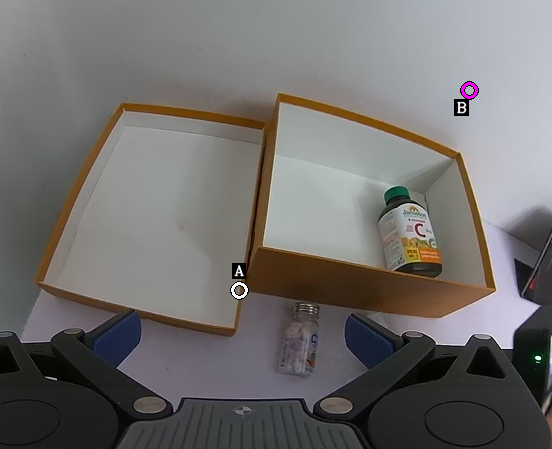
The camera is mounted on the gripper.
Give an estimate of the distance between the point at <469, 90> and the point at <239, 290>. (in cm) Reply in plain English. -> Approximately 41.3 cm.
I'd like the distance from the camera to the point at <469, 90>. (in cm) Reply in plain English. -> Its depth is about 35.4 cm.
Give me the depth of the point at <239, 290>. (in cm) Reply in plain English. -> About 32.7 cm.
